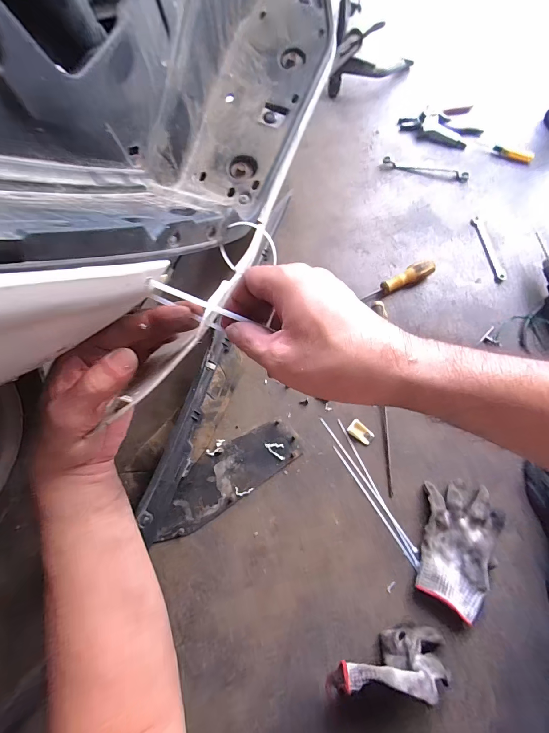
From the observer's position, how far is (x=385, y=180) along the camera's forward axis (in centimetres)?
75.4

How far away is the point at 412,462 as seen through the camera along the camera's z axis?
0.553 m

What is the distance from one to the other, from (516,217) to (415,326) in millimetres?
384

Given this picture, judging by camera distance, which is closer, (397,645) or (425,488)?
(397,645)

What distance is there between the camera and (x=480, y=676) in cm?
46.5

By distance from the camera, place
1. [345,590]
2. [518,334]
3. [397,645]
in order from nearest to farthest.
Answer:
[397,645] → [345,590] → [518,334]

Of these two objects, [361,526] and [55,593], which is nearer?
[55,593]

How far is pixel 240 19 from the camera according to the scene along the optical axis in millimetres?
394

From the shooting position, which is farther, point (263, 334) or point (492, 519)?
point (492, 519)

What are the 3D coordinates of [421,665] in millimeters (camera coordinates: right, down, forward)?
(187, 380, 415)

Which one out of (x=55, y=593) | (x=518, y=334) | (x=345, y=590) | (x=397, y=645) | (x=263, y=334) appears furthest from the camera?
(x=518, y=334)

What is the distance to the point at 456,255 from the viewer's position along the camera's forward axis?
68.7cm

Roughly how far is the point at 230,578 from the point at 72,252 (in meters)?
0.515

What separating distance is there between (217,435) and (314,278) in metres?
0.421

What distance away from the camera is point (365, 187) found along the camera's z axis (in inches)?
29.43

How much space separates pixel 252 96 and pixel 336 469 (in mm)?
533

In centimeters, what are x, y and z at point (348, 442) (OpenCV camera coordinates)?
(12.6, 13.0, 56.0)

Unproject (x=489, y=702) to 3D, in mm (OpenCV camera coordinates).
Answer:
(301, 471, 457)

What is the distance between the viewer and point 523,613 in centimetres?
48.4

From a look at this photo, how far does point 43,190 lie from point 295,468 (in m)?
0.474

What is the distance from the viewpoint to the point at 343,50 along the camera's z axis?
609 mm

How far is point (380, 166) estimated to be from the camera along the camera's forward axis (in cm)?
76.0

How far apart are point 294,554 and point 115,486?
1.134 ft
